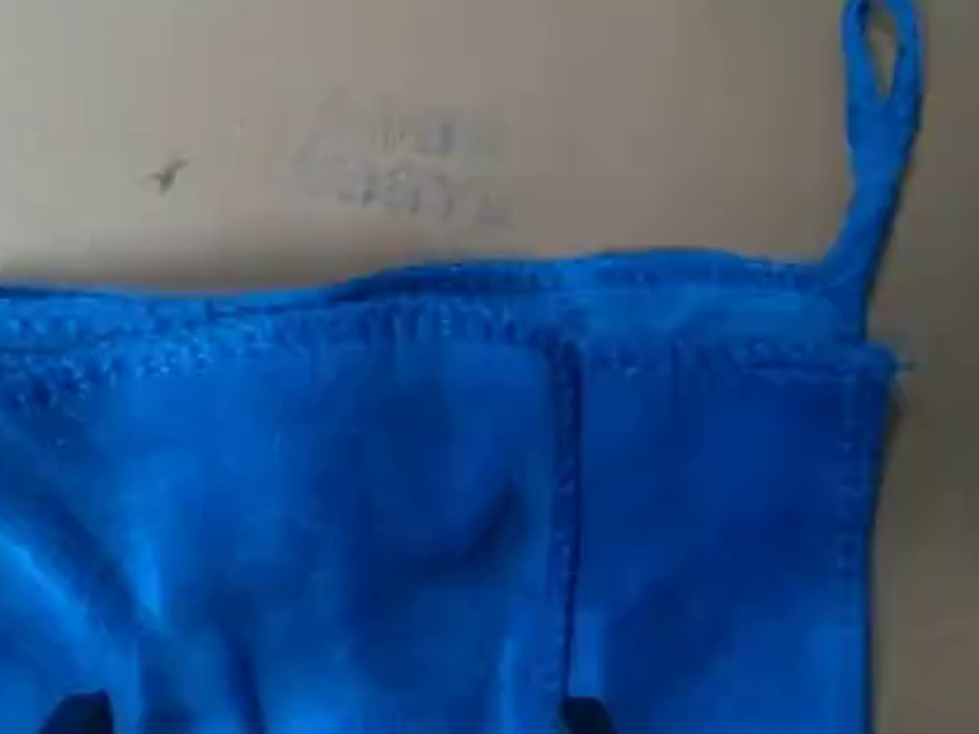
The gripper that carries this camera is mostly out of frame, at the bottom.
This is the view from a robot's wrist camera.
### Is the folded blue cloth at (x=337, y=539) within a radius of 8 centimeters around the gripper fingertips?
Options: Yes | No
Yes

